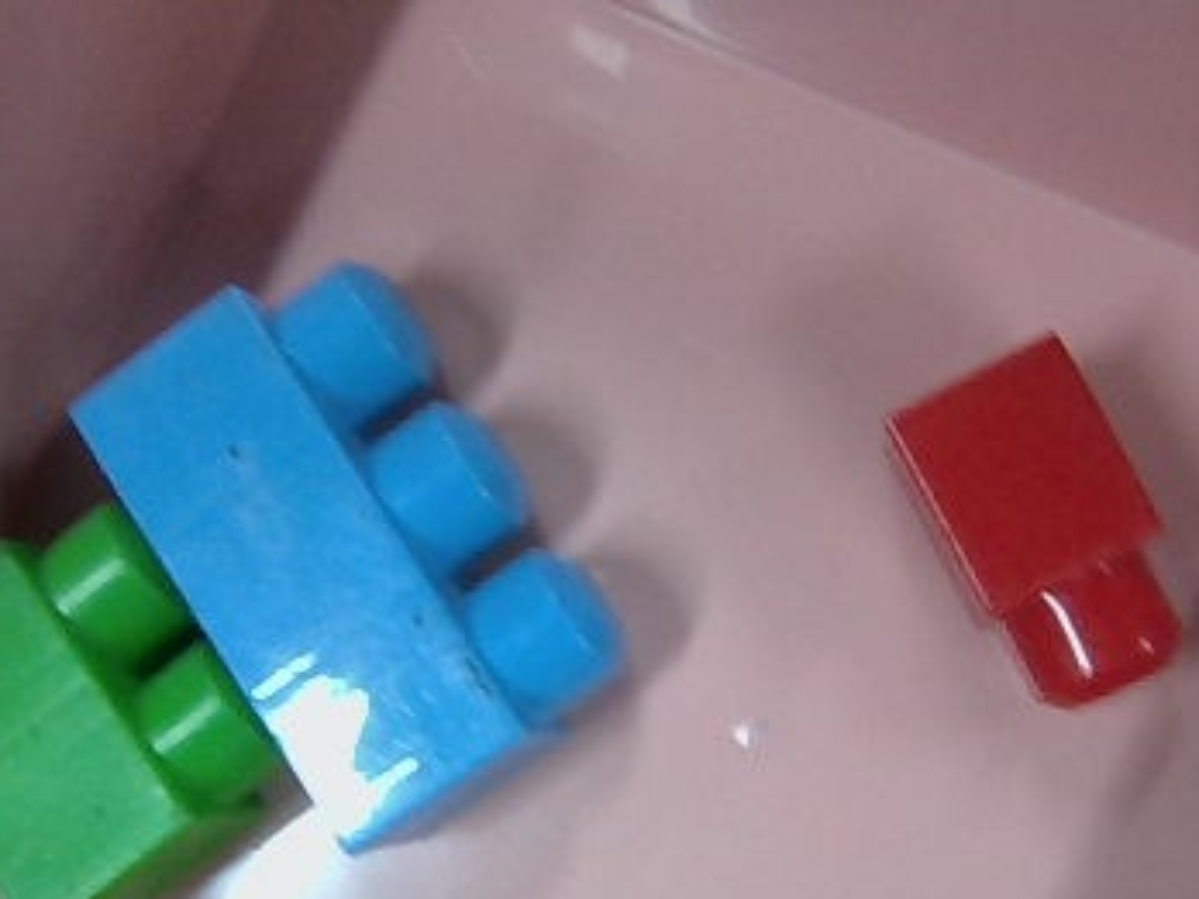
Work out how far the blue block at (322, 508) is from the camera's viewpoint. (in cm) about 27.6 cm
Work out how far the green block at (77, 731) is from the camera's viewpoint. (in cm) about 28.1 cm
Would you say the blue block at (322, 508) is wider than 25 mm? yes
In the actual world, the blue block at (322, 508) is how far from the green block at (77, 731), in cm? about 5.9 cm
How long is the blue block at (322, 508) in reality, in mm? about 95 mm
